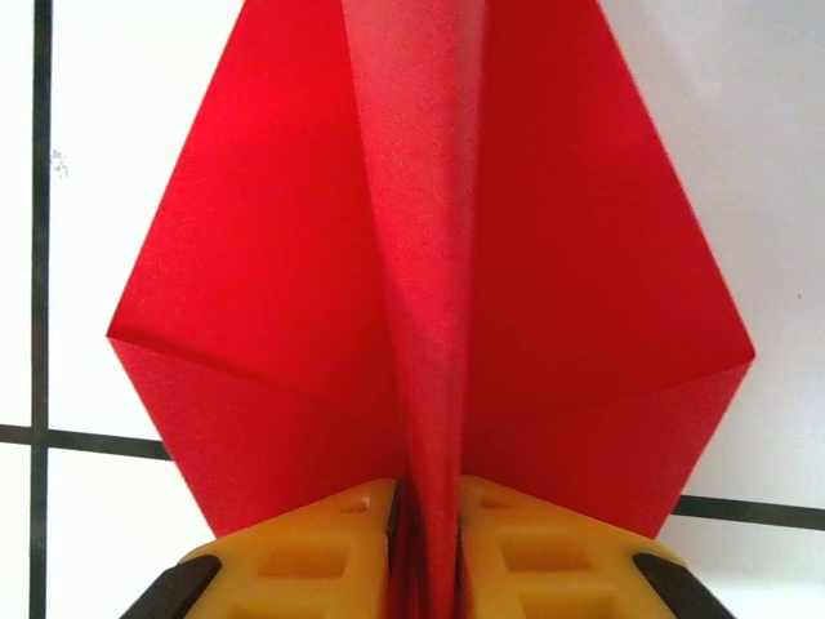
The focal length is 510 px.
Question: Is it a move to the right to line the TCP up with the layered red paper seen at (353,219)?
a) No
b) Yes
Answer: a) No

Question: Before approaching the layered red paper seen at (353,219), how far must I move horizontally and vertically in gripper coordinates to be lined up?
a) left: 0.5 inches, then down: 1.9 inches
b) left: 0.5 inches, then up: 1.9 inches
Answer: b) left: 0.5 inches, then up: 1.9 inches

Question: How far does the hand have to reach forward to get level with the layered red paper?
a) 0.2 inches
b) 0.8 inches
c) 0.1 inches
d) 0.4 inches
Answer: b) 0.8 inches

